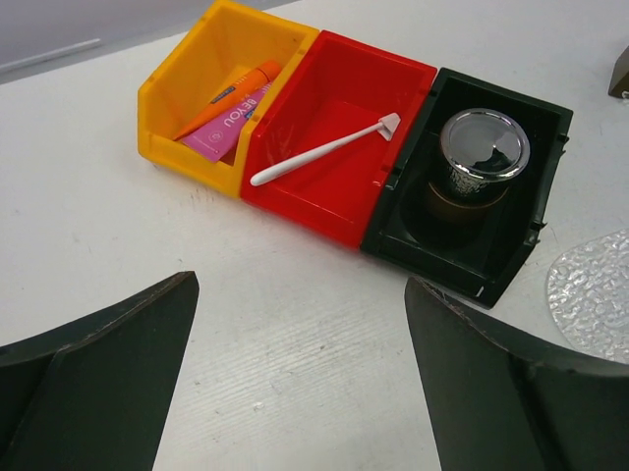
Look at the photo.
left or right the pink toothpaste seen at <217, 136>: left
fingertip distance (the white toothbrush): 0.301 m
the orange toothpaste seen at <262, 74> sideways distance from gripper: left 0.053 m
